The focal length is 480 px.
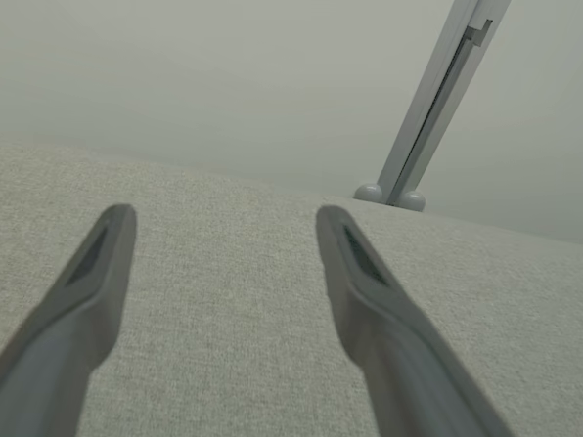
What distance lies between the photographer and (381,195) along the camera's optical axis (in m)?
0.764

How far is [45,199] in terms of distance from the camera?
0.311 meters

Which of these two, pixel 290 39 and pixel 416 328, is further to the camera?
pixel 290 39

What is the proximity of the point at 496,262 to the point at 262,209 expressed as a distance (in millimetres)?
191

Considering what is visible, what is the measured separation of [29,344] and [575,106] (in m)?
0.781

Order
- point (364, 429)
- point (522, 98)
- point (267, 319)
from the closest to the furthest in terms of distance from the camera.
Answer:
1. point (364, 429)
2. point (267, 319)
3. point (522, 98)

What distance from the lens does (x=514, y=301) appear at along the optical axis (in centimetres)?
35.4

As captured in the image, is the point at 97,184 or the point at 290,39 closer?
the point at 97,184

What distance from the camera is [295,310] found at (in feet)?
0.926

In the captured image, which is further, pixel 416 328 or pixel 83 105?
pixel 83 105

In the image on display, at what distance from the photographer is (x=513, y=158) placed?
74.0 cm

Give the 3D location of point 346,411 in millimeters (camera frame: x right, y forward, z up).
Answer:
(25, 236, -91)

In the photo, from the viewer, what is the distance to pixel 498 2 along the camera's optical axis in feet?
2.000

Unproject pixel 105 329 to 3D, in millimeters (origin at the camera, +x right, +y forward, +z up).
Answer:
(-32, 80, -19)

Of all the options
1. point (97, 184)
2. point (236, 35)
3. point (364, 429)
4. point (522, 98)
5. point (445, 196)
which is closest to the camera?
point (364, 429)

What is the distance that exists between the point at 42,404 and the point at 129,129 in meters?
0.664

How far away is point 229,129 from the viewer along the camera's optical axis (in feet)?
2.243

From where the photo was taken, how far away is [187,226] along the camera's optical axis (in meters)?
0.329

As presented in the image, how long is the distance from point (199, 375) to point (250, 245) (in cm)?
11.6

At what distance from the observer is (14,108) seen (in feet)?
2.112

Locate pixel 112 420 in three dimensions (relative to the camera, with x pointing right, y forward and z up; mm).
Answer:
(-75, 198, -85)

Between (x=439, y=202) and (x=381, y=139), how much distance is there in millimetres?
156

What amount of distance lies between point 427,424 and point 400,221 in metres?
0.374
